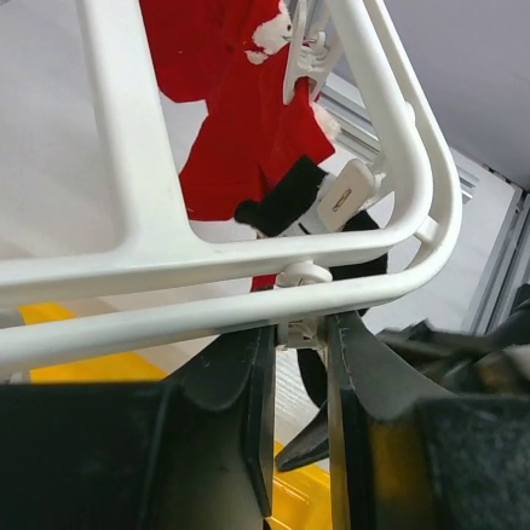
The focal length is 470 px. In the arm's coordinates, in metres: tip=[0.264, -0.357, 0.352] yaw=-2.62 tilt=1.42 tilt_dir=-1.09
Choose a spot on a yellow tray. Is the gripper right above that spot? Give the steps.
Yellow tray: pixel (301, 490)
Spot straight below the gripper: (302, 301)
Offset right in the image ≈ 0.076 m
Offset up in the image ≈ -0.034 m
Image right, in the arm's axes = (cos(yaw), sin(yaw)) = (cos(-2.62), sin(-2.62)) = (-0.867, -0.498)
Image up, in the arm's axes = (-sin(yaw), cos(yaw)) = (0.498, -0.867)
Move = offset right * image right + offset up * image up = 0.076 * (-0.867, -0.498) + (-0.034) * (0.498, -0.867) = (-0.083, -0.008) m
New position = tip + move = (0.264, -0.357) + (-0.083, -0.008) = (0.181, -0.365) m
Distance to move = sqrt((-0.083)^2 + (-0.008)^2) = 0.083 m
Lined up (within 0.02 m)? 0.083 >= 0.02, so no
